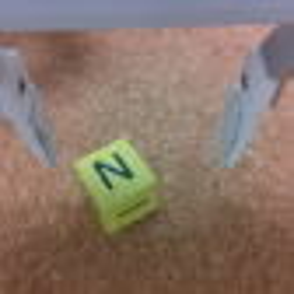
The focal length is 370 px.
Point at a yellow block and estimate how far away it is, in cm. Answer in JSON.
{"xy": [120, 187], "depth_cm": 19.6}
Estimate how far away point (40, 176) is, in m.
0.239
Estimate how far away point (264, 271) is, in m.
0.205
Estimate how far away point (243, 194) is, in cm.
23.2
